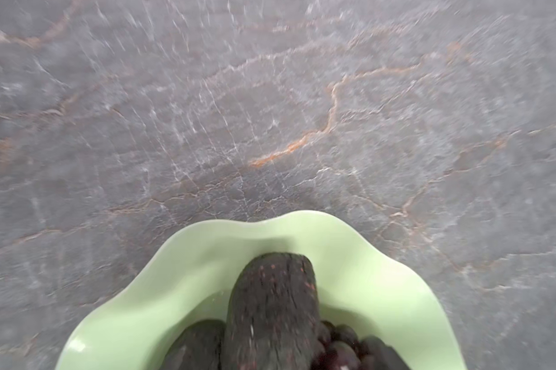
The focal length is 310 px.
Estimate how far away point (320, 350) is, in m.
0.172
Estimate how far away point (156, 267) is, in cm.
16.4
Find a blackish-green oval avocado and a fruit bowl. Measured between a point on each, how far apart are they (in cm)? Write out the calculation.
Blackish-green oval avocado: at (273, 316), depth ≈ 15.0 cm
Fruit bowl: at (373, 295), depth ≈ 19.7 cm
Difference in the image plane ≈ 6.4 cm
Depth difference = 19.7 - 15.0 = 4.7 cm
Straight-line distance = sqrt(difference in the image plane^2 + depth difference^2) = sqrt(6.4^2 + 4.7^2) = 7.9 cm
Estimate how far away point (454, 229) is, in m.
0.262
